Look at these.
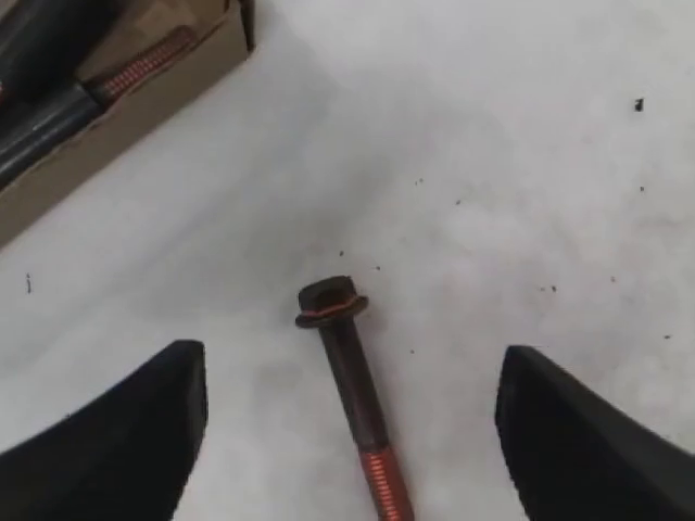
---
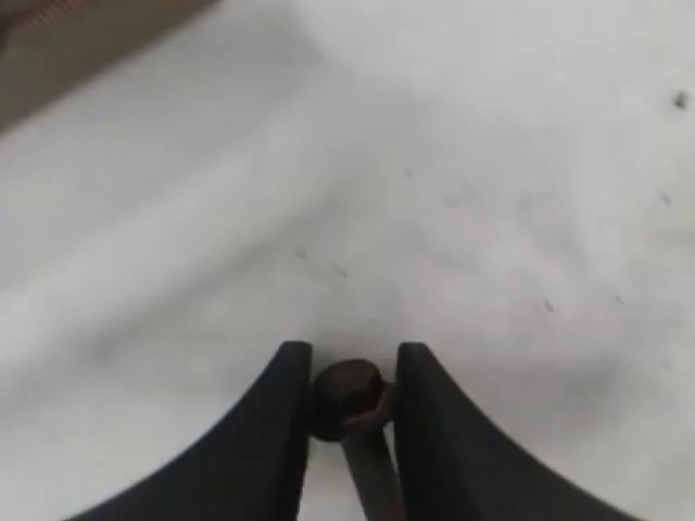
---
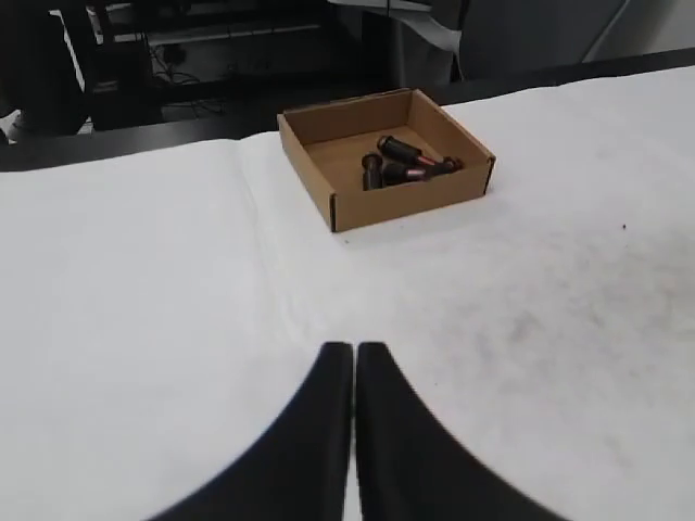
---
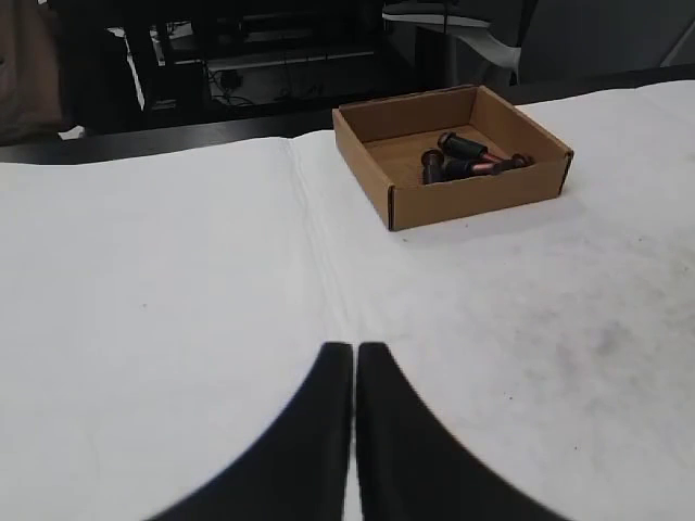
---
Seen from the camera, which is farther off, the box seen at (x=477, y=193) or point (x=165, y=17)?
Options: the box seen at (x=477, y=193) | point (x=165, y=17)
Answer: point (x=165, y=17)
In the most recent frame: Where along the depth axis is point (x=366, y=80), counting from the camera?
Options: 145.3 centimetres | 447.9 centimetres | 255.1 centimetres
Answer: 255.1 centimetres
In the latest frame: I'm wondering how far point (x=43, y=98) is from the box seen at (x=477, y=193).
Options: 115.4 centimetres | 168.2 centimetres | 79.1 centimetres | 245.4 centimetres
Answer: 115.4 centimetres
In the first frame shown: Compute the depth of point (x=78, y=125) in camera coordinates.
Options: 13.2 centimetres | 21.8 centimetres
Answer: 13.2 centimetres
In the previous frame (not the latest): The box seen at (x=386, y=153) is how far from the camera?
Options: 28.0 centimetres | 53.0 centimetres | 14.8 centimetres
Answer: 53.0 centimetres
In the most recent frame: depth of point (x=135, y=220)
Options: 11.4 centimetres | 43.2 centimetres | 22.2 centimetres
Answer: 43.2 centimetres
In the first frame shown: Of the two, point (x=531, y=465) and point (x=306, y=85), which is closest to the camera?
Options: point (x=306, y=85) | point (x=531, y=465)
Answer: point (x=531, y=465)
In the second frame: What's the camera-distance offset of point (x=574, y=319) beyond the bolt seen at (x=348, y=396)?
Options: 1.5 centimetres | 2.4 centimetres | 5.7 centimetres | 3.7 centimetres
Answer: 3.7 centimetres
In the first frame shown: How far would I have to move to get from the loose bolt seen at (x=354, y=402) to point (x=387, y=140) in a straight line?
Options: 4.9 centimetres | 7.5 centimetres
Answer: 7.5 centimetres
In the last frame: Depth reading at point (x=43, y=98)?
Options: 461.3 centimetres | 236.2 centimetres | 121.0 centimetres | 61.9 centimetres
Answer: 121.0 centimetres
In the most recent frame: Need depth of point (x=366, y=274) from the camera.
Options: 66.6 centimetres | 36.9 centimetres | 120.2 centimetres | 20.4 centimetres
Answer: 36.9 centimetres
